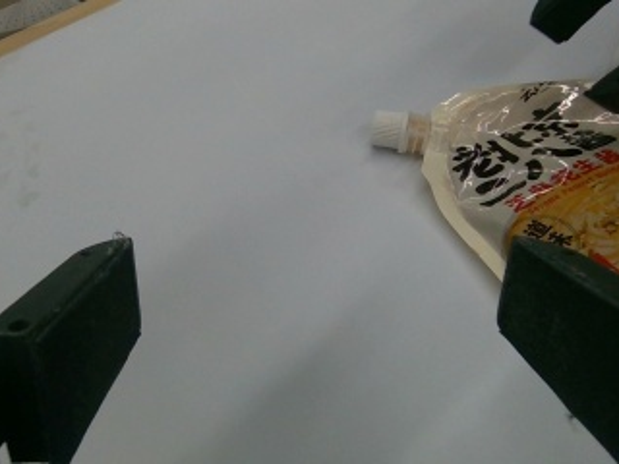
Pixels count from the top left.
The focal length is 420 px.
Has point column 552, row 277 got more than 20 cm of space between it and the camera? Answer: No
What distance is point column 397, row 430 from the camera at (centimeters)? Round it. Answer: Approx. 14 cm
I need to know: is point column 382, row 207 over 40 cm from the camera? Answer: No
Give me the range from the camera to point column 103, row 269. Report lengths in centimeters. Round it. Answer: Approx. 8 cm
